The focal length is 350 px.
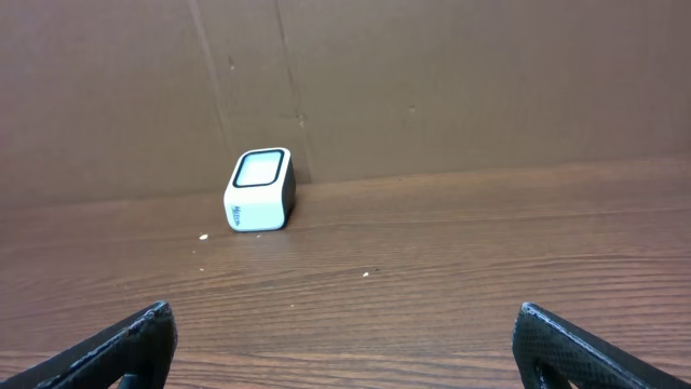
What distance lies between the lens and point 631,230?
395 millimetres

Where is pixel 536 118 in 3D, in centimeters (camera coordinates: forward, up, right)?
(55.7, 11.9, 31.0)

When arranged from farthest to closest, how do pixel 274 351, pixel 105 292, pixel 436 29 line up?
pixel 436 29 > pixel 105 292 > pixel 274 351

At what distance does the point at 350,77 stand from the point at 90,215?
568 mm

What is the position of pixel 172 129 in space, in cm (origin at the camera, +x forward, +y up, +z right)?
(65.7, 12.0, -32.0)

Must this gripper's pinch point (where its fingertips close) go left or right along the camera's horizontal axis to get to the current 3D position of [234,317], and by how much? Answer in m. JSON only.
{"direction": "left", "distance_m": 0.113}

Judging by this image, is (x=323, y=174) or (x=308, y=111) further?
(x=323, y=174)

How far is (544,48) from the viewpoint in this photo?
1.687 feet

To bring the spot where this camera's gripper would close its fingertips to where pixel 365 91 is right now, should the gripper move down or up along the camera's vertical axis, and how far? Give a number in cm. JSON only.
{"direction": "up", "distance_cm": 20.2}

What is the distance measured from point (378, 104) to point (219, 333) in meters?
0.41

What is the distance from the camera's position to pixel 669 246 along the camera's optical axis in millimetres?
362

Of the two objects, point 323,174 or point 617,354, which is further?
point 323,174

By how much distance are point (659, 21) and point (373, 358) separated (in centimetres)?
58.9

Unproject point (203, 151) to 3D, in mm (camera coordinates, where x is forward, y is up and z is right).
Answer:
(668, 78, -265)

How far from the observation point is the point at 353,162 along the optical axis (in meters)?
0.63

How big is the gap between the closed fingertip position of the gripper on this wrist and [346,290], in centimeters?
29.3

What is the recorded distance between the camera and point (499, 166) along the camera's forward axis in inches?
23.53

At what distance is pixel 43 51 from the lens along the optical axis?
630mm

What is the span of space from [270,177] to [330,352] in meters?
0.29

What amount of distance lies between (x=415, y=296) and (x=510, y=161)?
35.4cm

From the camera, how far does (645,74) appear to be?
1.672ft

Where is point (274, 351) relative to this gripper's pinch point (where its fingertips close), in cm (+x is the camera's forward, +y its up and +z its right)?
(22.3, -11.0, -6.1)

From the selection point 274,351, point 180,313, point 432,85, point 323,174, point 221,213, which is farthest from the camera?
point 323,174

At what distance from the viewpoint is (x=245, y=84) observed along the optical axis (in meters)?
0.60

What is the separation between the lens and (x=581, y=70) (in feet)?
1.71

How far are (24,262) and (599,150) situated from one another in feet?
3.08

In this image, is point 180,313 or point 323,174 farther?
point 323,174
